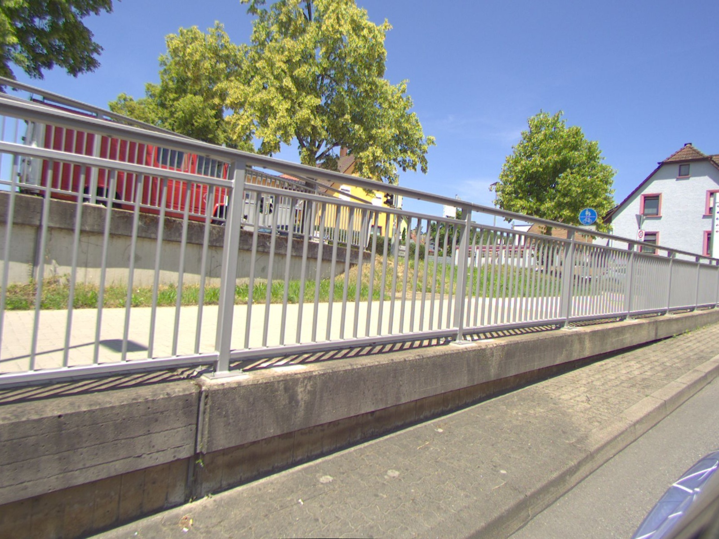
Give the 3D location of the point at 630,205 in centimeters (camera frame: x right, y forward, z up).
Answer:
(2114, 3656, 481)

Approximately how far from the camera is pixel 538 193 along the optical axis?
23.0 meters

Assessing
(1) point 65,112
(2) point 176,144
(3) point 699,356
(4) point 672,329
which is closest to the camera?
(1) point 65,112

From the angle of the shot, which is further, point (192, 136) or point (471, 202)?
point (471, 202)

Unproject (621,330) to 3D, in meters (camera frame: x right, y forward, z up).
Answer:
(3.80, 6.80, -0.86)

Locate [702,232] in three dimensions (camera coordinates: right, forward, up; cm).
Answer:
(2417, 3338, 252)

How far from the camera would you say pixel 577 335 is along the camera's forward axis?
5.72m

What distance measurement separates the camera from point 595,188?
2110 cm

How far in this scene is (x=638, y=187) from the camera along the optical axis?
118ft

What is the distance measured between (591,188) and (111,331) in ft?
72.1

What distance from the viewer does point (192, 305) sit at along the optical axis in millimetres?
6013

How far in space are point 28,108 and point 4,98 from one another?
0.31 ft

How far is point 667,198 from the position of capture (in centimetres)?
3484

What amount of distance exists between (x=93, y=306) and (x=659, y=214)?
39695mm

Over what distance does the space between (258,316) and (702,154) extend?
38.7 metres

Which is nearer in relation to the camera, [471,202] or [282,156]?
[282,156]

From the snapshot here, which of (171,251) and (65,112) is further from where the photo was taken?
(171,251)

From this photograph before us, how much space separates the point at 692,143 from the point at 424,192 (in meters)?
39.8

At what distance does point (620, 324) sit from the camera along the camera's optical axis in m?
6.91

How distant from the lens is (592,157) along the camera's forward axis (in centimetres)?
2244

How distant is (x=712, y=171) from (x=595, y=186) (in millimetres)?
18898

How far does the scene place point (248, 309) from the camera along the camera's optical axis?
19.7 feet

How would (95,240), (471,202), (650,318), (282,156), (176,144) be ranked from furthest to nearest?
(650,318), (95,240), (471,202), (282,156), (176,144)
